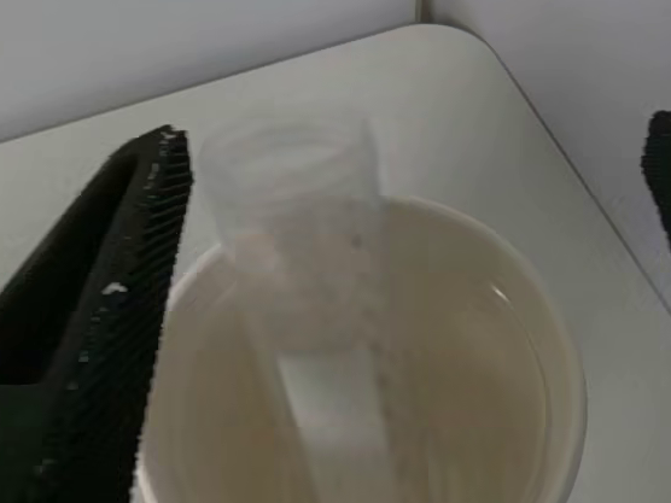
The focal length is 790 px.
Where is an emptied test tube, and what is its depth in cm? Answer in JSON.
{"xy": [289, 164], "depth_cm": 27.2}
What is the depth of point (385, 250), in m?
0.15
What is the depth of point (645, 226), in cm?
23.2
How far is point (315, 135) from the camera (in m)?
0.28
